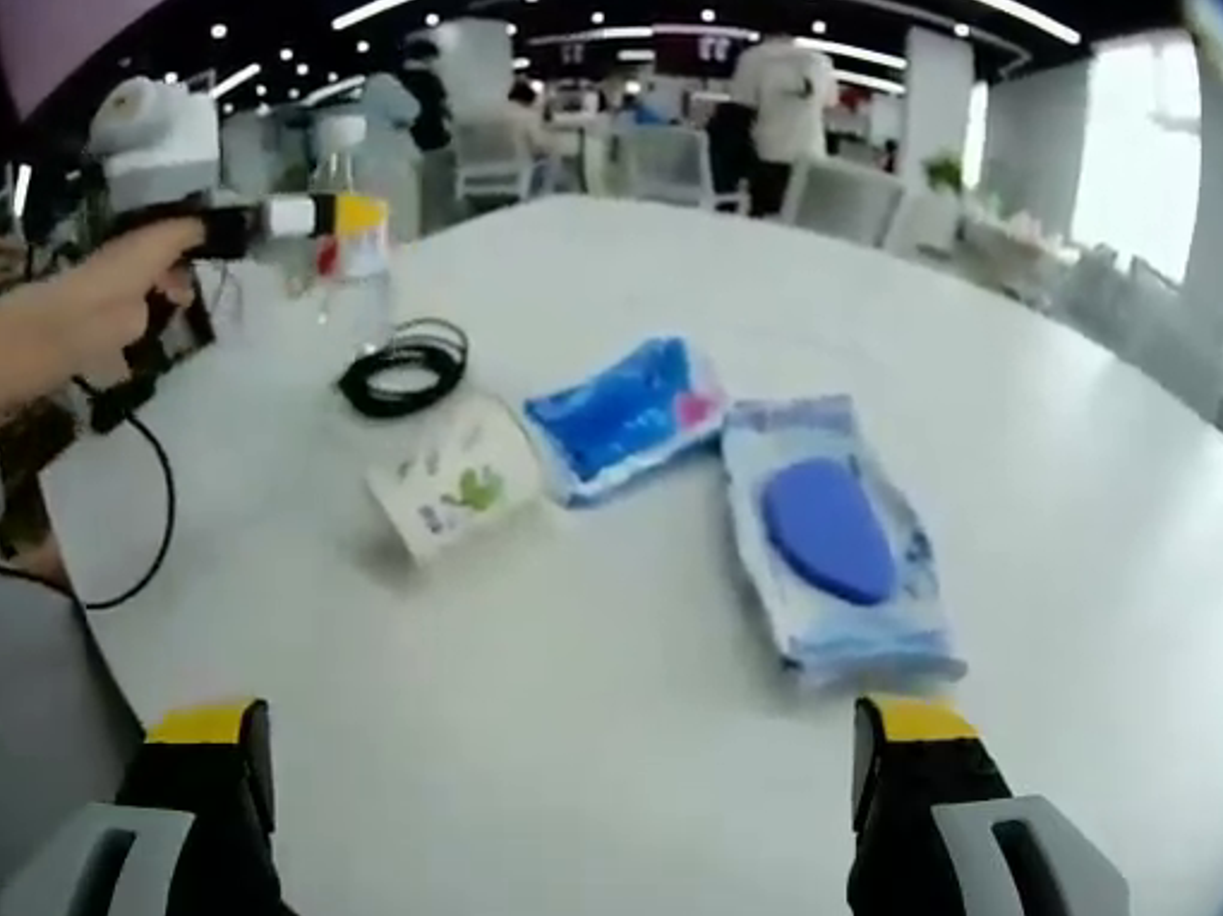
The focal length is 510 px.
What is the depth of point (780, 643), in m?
0.193
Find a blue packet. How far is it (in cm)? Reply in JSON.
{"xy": [651, 408], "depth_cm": 33.1}
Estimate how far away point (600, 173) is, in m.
3.253
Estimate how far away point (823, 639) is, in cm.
19.6
